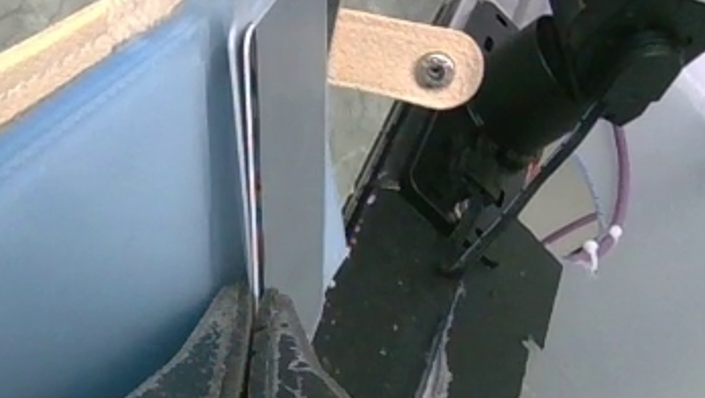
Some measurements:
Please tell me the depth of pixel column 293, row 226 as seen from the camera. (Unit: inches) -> 6.2 inches
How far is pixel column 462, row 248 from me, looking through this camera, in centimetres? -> 43.6 centimetres
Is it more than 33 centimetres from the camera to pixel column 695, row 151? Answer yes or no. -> yes
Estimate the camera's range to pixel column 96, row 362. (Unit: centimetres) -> 11.2 centimetres
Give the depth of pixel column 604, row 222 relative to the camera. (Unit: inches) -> 21.9 inches
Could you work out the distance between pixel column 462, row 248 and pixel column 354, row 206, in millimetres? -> 60 millimetres
